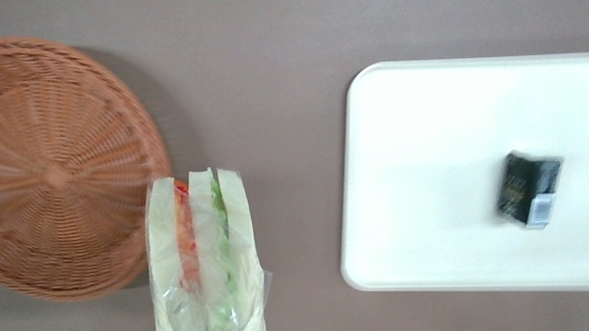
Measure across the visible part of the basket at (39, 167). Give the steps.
True span ≈ 28.7 cm
Edge pixels: (48, 42), (48, 298)
Apparent span = 298 - 42 = 256 px
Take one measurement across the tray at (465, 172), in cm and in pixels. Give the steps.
True span ≈ 27.4 cm
Edge pixels: (465, 59), (465, 290)
Apparent span = 290 - 59 = 231 px
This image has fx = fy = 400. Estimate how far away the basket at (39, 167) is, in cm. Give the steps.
Distance = focal length × true span / apparent span = 400 × 28.7 / 256 = 44.8 cm
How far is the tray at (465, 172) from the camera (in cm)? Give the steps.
Distance = focal length × true span / apparent span = 400 × 27.4 / 231 = 47.4 cm
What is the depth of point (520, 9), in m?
0.406
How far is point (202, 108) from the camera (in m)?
0.457
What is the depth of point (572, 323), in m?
0.516
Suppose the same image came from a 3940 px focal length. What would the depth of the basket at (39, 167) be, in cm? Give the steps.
Distance = focal length × true span / apparent span = 3940 × 28.7 / 256 = 441.7 cm
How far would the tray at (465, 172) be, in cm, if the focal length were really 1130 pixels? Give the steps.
Distance = focal length × true span / apparent span = 1130 × 27.4 / 231 = 134.0 cm
